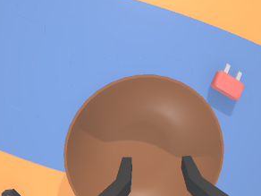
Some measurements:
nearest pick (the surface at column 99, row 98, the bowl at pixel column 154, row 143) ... surface at column 99, row 98
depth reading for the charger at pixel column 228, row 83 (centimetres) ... 26.9
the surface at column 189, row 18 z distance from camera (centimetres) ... 28.6
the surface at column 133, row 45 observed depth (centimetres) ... 27.6
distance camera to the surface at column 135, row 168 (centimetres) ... 26.6
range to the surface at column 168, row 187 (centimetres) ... 25.9
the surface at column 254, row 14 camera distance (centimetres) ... 30.1
